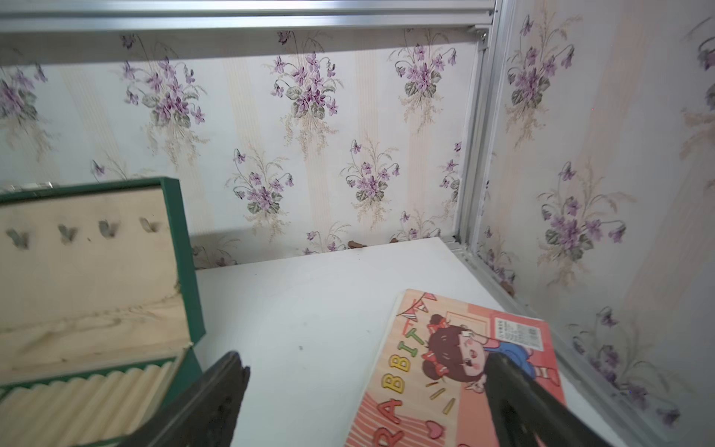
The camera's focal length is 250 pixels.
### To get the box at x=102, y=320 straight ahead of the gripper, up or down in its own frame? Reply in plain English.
You'd move down.

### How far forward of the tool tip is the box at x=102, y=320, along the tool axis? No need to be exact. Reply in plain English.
Roughly 5 inches ahead of the tips.

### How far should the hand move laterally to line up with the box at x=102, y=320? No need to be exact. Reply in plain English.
Approximately 11 inches left.

